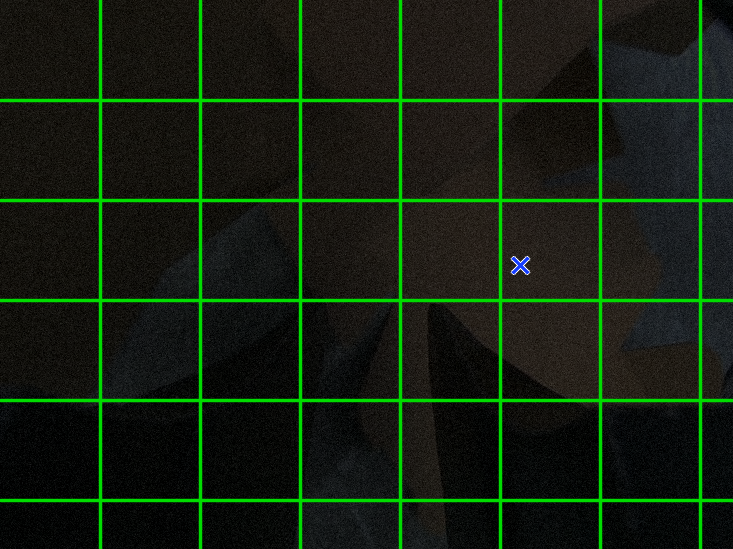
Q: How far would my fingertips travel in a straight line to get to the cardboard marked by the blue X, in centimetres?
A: 10.3
